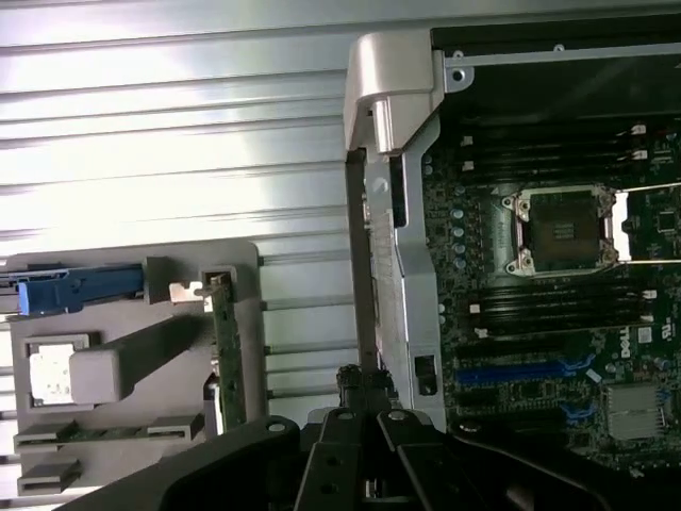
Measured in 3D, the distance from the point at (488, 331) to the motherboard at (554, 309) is 6.4 centimeters.
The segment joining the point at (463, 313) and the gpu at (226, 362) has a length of 19.6 centimeters.
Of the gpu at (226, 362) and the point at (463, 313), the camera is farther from the point at (463, 313).
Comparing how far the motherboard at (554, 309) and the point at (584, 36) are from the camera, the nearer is the point at (584, 36).
